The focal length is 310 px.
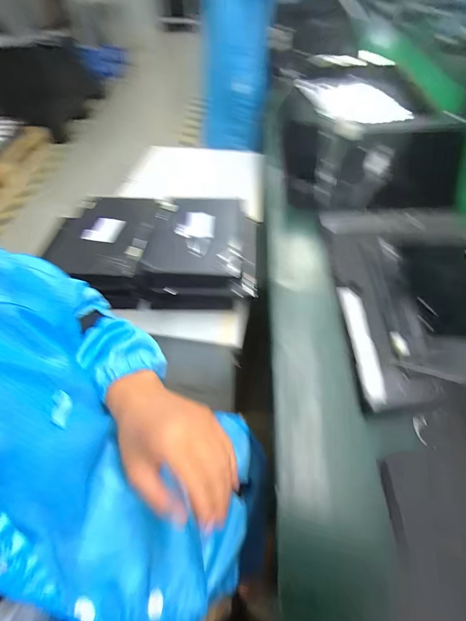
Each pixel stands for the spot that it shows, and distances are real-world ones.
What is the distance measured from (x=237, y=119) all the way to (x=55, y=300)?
1.160 metres

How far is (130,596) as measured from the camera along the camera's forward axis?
0.953 ft

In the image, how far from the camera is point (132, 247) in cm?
60.7

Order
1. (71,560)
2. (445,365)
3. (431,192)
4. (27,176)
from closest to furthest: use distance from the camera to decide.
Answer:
(445,365)
(71,560)
(431,192)
(27,176)

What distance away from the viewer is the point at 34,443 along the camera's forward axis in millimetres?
231

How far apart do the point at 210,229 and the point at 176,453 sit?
1.537 feet

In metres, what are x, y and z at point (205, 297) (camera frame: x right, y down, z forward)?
(-0.056, -0.026, 0.648)

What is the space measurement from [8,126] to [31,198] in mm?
561

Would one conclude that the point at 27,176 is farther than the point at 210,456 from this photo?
Yes

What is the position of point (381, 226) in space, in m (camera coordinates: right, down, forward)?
(0.262, -0.148, 0.553)

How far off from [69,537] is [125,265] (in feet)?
1.389

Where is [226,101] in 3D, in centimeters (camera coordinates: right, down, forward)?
(-2.4, -79.6, 119.2)

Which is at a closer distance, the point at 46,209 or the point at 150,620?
the point at 150,620

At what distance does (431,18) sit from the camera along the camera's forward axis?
1.628 meters

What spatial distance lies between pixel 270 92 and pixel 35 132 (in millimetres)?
1865

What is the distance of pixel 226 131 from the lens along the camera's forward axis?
128.1 centimetres

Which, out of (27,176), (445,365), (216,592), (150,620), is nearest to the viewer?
(445,365)

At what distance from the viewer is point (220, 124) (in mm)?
1293

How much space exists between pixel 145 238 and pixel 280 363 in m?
0.376

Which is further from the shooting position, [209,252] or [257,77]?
[257,77]

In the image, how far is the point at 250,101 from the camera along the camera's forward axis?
110.2cm

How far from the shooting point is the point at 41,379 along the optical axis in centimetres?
25.3

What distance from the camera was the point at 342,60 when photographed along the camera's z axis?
842mm
